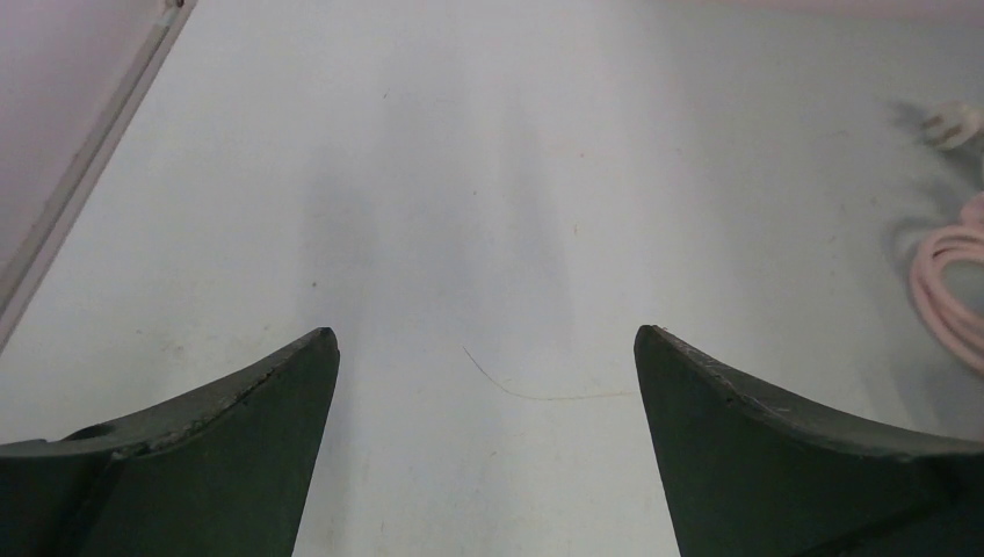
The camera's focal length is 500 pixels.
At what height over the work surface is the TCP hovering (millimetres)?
I'd estimate 116 mm.
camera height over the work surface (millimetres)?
The camera is at 251 mm.
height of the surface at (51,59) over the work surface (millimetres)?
Its height is 20 mm.
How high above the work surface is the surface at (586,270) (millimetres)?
Its height is 0 mm.
